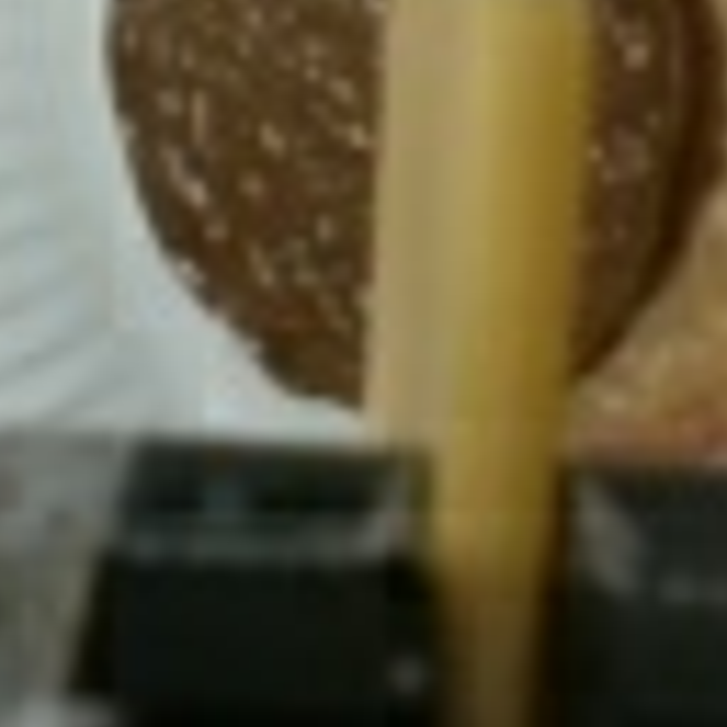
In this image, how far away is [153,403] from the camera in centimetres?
22.6

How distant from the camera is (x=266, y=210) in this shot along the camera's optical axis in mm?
189

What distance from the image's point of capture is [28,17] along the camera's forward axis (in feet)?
0.721

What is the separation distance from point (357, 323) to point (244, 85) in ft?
0.095

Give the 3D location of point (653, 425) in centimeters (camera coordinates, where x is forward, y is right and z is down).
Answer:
(17.0, 2.9, 0.6)

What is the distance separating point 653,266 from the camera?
163 millimetres

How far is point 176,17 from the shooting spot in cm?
19.0

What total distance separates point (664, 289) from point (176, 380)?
81 mm

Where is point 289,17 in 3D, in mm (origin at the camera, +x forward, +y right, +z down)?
(181, -8, -37)

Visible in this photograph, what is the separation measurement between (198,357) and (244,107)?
46 mm

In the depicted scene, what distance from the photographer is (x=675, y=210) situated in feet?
0.526

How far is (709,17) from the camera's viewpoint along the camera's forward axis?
15.6 cm

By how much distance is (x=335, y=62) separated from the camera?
0.180m

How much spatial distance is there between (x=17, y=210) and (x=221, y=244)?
4.4cm

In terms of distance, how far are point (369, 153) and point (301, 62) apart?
0.012 meters

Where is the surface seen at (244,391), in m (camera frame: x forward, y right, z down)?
(0.220, -0.015, 0.004)

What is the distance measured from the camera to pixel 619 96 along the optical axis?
0.526ft

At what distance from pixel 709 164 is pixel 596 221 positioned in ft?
0.040
